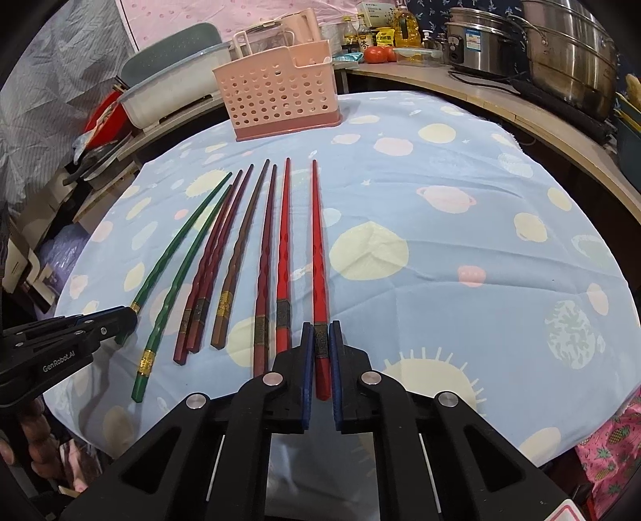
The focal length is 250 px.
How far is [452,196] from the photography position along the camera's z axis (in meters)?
0.191

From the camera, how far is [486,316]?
0.121 metres

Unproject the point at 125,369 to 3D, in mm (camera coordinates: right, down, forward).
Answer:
(-154, 78, 137)

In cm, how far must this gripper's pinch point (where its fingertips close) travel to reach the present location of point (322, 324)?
0.8

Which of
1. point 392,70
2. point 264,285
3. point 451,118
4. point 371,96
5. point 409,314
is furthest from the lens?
point 392,70

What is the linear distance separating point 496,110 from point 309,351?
0.495 meters

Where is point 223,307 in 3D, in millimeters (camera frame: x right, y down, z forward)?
(-66, 25, 155)

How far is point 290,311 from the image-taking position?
148 mm

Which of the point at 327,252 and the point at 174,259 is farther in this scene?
the point at 174,259

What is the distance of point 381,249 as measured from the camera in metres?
0.166

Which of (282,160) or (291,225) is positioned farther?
(282,160)

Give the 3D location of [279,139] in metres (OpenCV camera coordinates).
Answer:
(-0.066, -0.197, 0.336)

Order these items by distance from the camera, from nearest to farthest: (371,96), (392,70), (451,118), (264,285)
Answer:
(264,285), (451,118), (371,96), (392,70)

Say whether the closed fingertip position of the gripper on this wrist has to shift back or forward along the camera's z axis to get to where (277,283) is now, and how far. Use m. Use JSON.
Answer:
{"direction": "forward", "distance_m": 0.035}

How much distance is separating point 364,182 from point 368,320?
140 millimetres

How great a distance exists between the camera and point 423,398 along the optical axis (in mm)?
67

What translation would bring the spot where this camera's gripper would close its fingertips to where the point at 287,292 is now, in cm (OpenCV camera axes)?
(-2.3, -2.2, 2.5)

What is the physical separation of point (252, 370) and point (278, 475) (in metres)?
0.061

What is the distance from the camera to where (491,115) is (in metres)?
0.326

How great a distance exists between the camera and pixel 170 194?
30.3 centimetres

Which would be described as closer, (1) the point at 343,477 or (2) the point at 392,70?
(1) the point at 343,477

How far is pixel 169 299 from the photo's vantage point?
17.0 cm

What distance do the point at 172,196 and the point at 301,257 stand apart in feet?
0.809

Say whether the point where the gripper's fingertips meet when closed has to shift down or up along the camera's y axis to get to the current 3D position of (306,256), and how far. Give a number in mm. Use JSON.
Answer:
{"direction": "up", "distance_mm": 46}

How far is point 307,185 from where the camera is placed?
9.20 inches

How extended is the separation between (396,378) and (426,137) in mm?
291

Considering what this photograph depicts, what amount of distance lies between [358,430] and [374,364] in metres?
0.060
